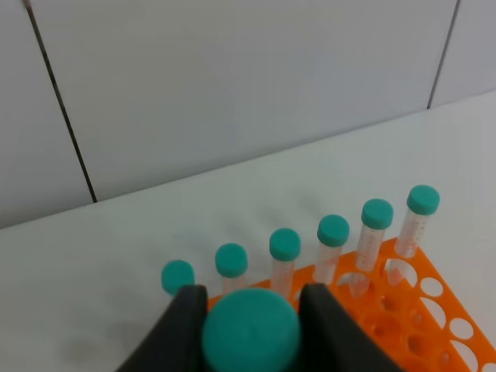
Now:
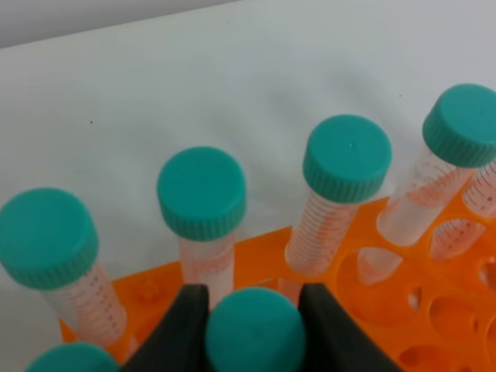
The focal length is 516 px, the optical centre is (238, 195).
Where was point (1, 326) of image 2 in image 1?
hidden
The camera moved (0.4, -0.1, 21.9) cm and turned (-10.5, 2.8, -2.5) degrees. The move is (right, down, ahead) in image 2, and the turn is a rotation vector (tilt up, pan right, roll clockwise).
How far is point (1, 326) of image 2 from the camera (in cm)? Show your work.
In image 1: hidden, so can't triangulate
Depth ≈ 23.7 cm
